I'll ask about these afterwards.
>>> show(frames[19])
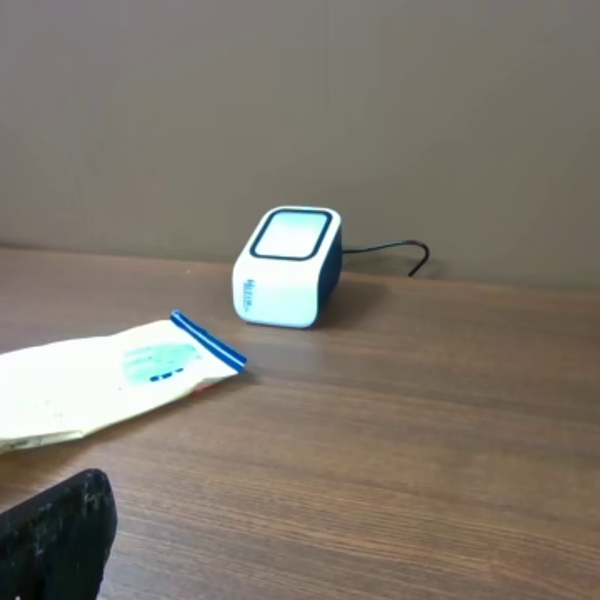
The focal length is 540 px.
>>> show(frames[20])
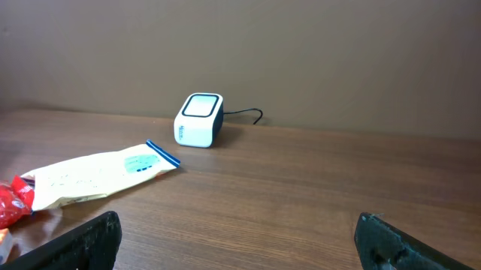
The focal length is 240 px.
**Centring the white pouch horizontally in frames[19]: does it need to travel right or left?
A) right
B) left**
A

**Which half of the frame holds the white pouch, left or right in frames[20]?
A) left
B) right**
A

